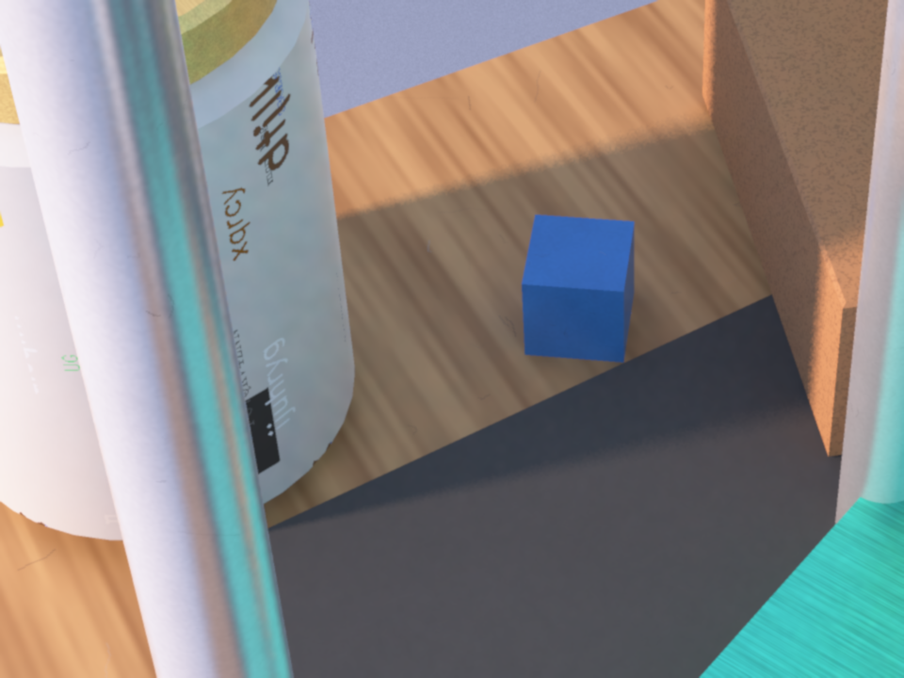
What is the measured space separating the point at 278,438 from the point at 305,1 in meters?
0.093

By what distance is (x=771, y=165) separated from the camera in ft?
1.635

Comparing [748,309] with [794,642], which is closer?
[794,642]

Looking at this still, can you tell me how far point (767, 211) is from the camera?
0.509 m

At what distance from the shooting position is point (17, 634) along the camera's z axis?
0.465 metres

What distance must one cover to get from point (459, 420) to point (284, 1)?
4.51 inches

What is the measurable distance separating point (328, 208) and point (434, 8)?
315 millimetres

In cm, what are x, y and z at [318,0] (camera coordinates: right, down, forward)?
(-4.2, -10.8, 73.6)

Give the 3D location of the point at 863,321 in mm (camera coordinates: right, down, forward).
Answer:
(75, -3, 424)

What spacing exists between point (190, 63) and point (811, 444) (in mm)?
165

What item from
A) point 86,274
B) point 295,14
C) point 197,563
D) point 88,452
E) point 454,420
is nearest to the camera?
point 86,274

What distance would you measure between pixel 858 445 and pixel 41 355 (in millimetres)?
157

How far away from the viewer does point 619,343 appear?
0.504m

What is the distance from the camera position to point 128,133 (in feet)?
0.703

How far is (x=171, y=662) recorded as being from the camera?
27.4 centimetres

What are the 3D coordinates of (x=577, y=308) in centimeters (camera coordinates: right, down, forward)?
(2.7, -0.7, 49.8)

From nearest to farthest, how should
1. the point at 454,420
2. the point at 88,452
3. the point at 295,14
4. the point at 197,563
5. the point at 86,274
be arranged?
the point at 86,274 < the point at 197,563 < the point at 295,14 < the point at 88,452 < the point at 454,420

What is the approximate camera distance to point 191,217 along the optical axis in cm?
22.6

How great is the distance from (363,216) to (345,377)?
0.068 m

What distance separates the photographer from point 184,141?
221 mm

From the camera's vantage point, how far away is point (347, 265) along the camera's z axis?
53.4cm

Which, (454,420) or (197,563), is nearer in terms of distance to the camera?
(197,563)

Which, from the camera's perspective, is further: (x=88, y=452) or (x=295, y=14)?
(x=88, y=452)
